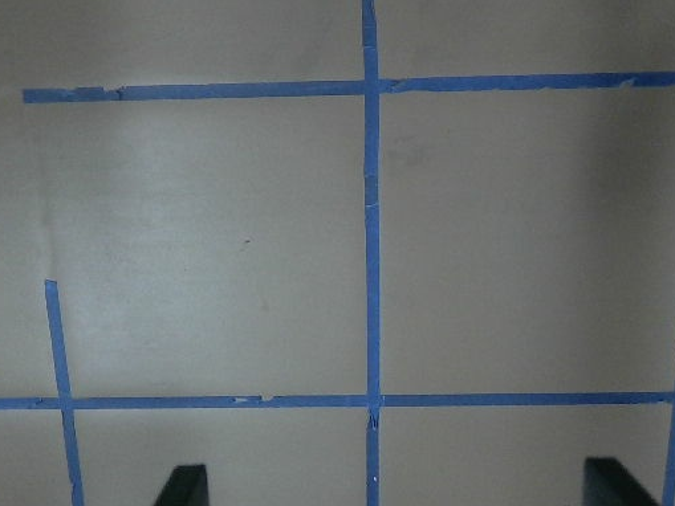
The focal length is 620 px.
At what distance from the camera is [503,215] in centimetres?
45.0

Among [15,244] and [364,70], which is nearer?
[364,70]

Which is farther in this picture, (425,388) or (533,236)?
(425,388)

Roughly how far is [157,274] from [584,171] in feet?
1.063

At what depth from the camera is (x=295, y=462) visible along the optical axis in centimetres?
50.1

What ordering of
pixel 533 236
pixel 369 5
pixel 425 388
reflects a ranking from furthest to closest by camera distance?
pixel 425 388
pixel 533 236
pixel 369 5

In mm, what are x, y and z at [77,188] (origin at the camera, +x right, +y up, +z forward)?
(-192, 47, 458)

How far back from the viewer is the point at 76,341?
19.08 inches

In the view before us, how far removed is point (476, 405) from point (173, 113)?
319 mm

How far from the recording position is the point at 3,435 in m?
0.506

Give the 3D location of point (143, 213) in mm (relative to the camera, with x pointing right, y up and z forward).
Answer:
(-144, 29, 460)

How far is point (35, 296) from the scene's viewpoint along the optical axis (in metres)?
0.478

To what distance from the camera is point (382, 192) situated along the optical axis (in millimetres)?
449

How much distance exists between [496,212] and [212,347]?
23.9 centimetres

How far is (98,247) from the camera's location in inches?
18.39

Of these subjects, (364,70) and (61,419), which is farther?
(61,419)

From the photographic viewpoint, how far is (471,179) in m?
0.445

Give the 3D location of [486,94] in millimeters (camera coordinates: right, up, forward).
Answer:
(104, 111, 431)

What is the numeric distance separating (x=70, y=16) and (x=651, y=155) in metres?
0.420

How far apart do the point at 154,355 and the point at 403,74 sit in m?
0.284

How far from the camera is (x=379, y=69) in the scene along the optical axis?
43.1 cm

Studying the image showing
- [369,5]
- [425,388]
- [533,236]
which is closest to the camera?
[369,5]

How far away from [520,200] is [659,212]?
0.333 ft
